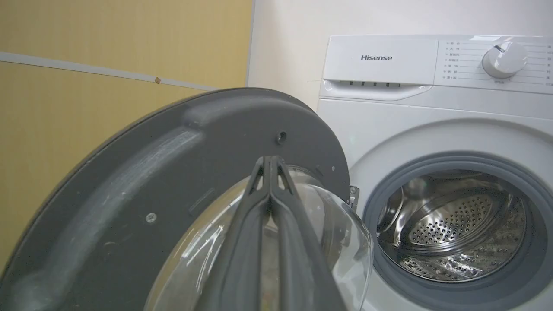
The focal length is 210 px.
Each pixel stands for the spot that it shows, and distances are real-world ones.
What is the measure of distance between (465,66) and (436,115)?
0.09m

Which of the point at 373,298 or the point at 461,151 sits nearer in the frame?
the point at 461,151

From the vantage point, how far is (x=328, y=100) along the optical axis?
0.42 meters

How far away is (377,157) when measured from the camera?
1.383ft

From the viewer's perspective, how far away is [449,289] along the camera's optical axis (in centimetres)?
41.9

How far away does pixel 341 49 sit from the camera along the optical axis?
0.40 meters

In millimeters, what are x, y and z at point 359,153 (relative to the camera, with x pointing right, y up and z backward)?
(169, -6, -417)

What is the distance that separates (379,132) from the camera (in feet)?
1.28

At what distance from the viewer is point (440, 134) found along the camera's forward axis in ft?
1.18

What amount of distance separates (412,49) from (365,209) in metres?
0.32

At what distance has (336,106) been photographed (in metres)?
0.42

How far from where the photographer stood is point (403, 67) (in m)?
0.36

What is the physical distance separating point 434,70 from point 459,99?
6.2cm

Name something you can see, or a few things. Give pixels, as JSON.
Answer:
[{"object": "yellow panelled wall", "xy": [86, 130]}]

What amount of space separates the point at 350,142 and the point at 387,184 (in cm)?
11.7

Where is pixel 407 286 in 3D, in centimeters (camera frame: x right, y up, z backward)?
(29.2, -29.9, -44.8)

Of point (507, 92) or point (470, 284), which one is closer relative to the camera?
point (507, 92)
